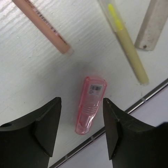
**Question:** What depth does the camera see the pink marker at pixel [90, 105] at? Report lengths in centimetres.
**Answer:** The camera is 16.6 centimetres from the pink marker at pixel [90, 105].

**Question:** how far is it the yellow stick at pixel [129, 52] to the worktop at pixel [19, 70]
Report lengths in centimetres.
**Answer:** Somewhere around 12.5 centimetres.

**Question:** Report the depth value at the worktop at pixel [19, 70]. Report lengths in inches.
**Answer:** Looks like 5.8 inches.

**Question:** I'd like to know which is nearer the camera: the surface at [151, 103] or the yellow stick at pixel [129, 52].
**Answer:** Going with the yellow stick at pixel [129, 52].

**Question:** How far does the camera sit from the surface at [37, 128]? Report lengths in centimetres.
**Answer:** I'd say 8.0 centimetres.

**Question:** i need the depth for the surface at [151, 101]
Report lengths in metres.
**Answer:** Roughly 0.197 metres from the viewpoint.

